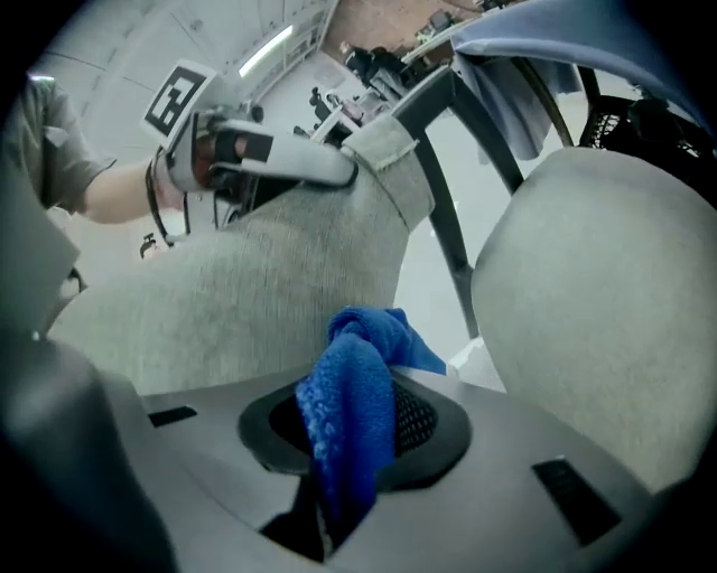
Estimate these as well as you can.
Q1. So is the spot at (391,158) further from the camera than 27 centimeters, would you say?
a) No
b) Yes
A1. a

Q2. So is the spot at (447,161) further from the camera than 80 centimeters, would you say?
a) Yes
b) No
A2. a

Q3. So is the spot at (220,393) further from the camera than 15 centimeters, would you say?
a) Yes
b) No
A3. b

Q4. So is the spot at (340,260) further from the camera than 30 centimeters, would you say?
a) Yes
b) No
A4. b

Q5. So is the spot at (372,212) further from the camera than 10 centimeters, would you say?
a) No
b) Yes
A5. b

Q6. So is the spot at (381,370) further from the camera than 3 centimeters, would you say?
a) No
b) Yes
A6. b

